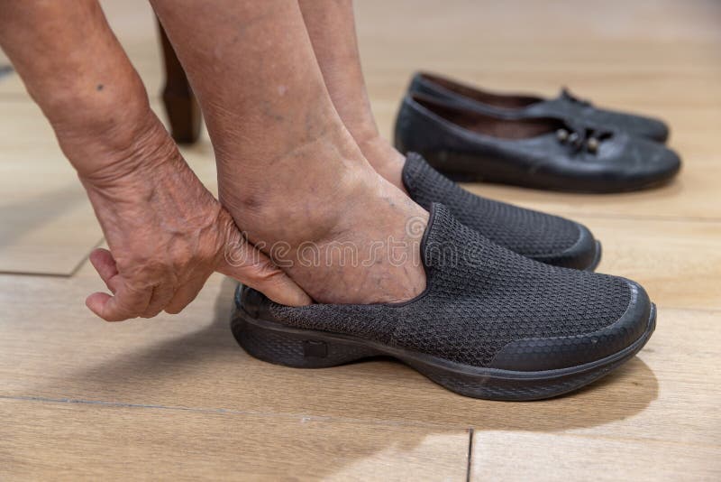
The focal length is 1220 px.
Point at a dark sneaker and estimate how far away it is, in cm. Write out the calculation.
Position in the image: (466, 323)
Edges: (232, 323), (653, 319)
Size in the image = sqrt((653 - 232)**2 + (323 - 319)**2) = 421 px
Actual size ~ 25.3 cm
Depth = focal length * actual size / size in the image = 1220 * 25.3 / 421 = 73.3 cm
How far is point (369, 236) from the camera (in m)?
0.723
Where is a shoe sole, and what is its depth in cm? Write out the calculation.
Position in the image: (429, 366)
Edges: (238, 340), (624, 362)
Size in the image = sqrt((624 - 238)**2 + (362 - 340)**2) = 387 px
Actual size ~ 23.5 cm
Depth = focal length * actual size / size in the image = 1220 * 23.5 / 387 = 74.1 cm
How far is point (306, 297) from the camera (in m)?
0.747
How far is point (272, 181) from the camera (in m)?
0.694
